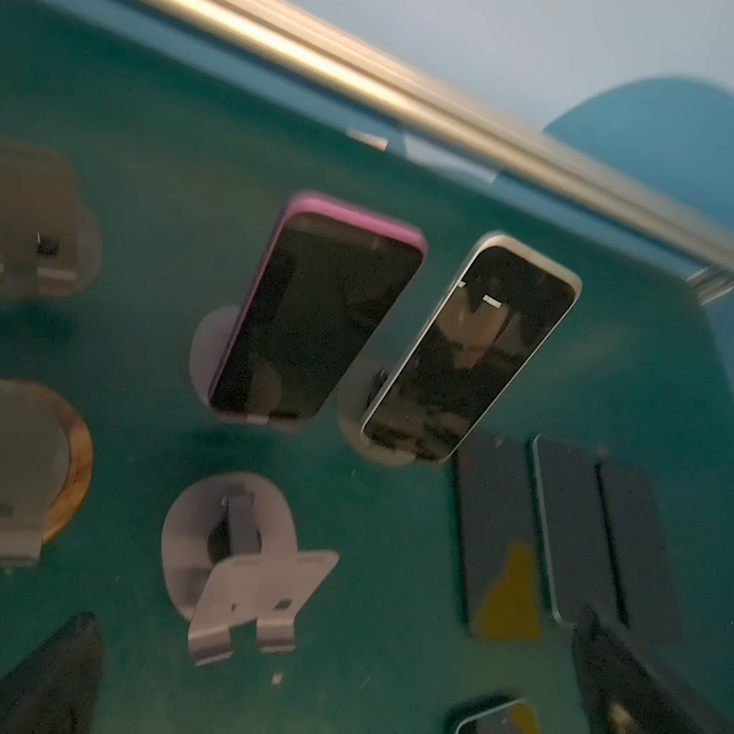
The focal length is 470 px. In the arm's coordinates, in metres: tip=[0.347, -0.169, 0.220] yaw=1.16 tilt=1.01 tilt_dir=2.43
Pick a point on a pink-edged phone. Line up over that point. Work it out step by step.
Pink-edged phone: pixel (341, 261)
Where the gripper would land: (173, 629)
Error right in the picture ≈ 0.029 m
Error up in the picture ≈ 0.135 m
Picture right, in the arm's axes = (cos(yaw), sin(yaw)) = (cos(1.16), sin(1.16)) = (0.399, 0.917)
Picture up, in the arm's axes = (-sin(yaw), cos(yaw)) = (-0.917, 0.399)
Move = error right × picture right + error up × picture up = 0.029 × (0.399, 0.917) + 0.135 × (-0.917, 0.399) = (-0.112, 0.080) m
Goal = tip + move = (0.347, -0.169) + (-0.112, 0.080) = (0.235, -0.089) m
Length of the move = √((-0.112)² + 0.080²) = 0.138 m
Already lined up (within 0.02 m)? 0.138 ≥ 0.02, so no
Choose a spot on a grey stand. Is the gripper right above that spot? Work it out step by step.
Grey stand: pixel (238, 572)
Where the gripper would land: (173, 629)
Error right in the picture ≈ 0.011 m
Error up in the picture ≈ 0.021 m
Picture right, in the arm's axes = (cos(yaw), sin(yaw)) = (cos(1.16), sin(1.16)) = (0.399, 0.917)
Picture up, in the arm's axes = (-sin(yaw), cos(yaw)) = (-0.917, 0.399)
Move = error right × picture right + error up × picture up = 0.011 × (0.399, 0.917) + 0.021 × (-0.917, 0.399) = (-0.015, 0.018) m
Goal = tip + move = (0.347, -0.169) + (-0.015, 0.018) = (0.332, -0.151) m
Length of the move = √((-0.015)² + 0.018²) = 0.023 m
Lined up (within 0.02 m)? 0.023 ≥ 0.02, so no
